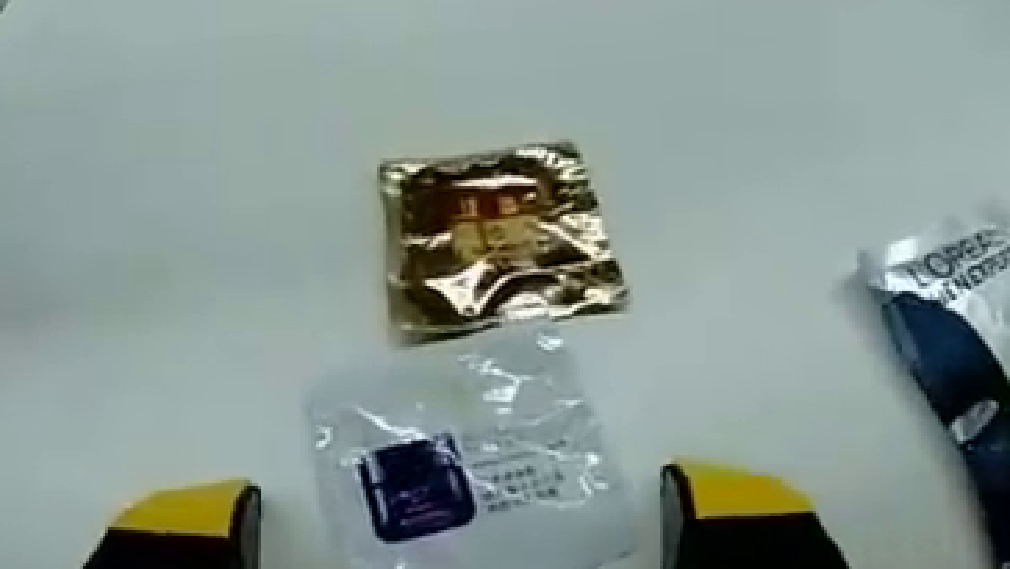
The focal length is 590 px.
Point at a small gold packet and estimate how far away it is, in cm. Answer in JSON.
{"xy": [498, 234], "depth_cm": 16.9}
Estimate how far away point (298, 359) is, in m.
0.14
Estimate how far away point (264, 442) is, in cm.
13.0
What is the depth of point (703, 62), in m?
0.22
